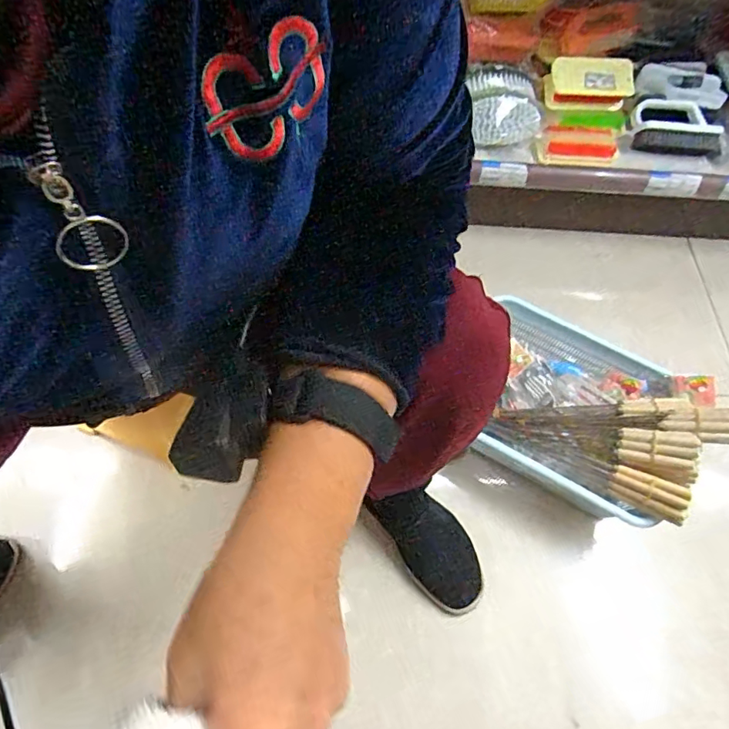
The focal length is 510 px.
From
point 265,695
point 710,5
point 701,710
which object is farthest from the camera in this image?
point 710,5

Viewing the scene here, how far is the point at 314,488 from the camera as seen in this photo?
22.2 centimetres

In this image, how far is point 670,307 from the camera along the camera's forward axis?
1.021m

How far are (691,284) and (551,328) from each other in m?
0.385

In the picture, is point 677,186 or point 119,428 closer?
point 119,428

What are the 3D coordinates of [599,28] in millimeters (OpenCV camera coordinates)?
(391, -560, 842)

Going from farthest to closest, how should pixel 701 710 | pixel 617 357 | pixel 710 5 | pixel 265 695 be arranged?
pixel 710 5, pixel 617 357, pixel 701 710, pixel 265 695

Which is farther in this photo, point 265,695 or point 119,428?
point 119,428

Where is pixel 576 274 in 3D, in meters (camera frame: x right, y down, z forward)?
(0.495, -0.209, 1.178)

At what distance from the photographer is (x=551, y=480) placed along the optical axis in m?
0.688

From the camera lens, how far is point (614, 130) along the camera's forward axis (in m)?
0.904

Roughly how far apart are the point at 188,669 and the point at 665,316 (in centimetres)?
109.0

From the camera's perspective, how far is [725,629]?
677 mm

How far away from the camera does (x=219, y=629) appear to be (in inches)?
7.88

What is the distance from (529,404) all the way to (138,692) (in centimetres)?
65.5

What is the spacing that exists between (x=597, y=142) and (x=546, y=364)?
44.1 cm

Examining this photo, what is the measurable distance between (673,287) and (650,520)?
23.18 inches

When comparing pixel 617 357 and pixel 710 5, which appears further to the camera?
pixel 710 5

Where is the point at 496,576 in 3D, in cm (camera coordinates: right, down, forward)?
(18.7, 30.0, 71.6)

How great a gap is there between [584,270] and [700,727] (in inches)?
34.05

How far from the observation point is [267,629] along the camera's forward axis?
0.197m

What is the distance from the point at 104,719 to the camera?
0.598 m

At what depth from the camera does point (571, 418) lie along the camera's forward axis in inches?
29.63
